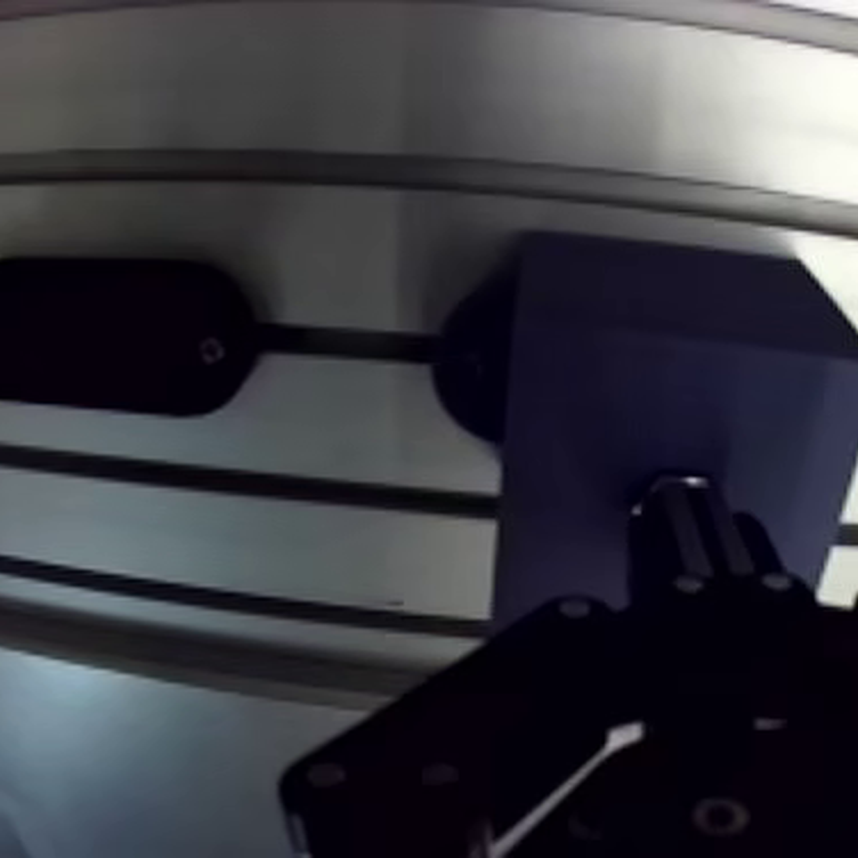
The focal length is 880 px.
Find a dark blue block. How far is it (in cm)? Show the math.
Pixel: (692, 363)
Opposite edges: (504, 427), (857, 454)
Apparent span = √((857 - 504)² + (454 - 427)²) = 354 px
True span ≈ 7.3 cm
Distance from the camera = focal length × true span / apparent span = 880 × 7.3 / 354 = 18.1 cm
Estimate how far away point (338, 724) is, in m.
0.298
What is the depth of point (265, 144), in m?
0.215
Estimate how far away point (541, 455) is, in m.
0.177
